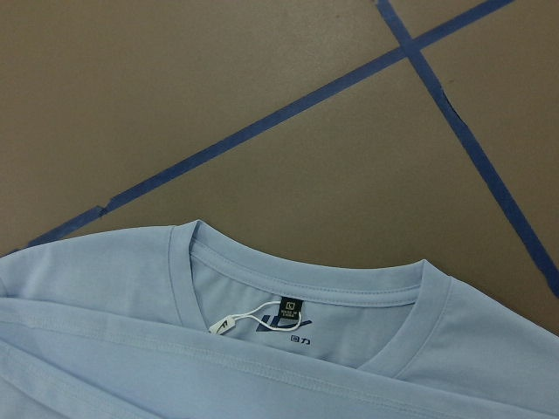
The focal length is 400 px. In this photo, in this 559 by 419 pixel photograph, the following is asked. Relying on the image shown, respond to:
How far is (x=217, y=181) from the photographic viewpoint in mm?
306

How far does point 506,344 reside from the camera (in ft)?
0.81

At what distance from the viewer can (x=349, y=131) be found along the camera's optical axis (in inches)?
11.61

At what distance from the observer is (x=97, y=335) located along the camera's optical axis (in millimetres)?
299

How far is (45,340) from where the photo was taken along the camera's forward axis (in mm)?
306

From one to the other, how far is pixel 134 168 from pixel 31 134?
10.6 centimetres

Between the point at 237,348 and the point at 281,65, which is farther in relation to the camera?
the point at 281,65

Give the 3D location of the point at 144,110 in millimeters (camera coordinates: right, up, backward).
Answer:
(-111, 80, -329)

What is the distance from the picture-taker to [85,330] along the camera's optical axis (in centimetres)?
30.2

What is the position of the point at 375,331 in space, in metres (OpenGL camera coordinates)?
(0.062, -0.081, -0.266)

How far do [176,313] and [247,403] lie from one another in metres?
0.08

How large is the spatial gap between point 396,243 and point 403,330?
5.7 cm

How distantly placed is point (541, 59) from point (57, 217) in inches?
14.98

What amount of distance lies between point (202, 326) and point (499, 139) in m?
0.24

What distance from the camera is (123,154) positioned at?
324mm

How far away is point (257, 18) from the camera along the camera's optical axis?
327 mm

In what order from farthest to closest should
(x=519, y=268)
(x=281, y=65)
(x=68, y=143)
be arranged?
(x=68, y=143)
(x=281, y=65)
(x=519, y=268)

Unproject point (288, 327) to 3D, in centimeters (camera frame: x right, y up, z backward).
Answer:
(0.5, -8.2, -27.6)

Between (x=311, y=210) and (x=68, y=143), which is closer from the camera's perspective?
(x=311, y=210)

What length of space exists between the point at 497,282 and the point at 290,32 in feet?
0.77

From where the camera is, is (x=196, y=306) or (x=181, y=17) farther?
(x=181, y=17)

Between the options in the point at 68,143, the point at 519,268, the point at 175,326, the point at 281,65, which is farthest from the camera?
the point at 68,143

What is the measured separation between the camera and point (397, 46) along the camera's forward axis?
30.1cm
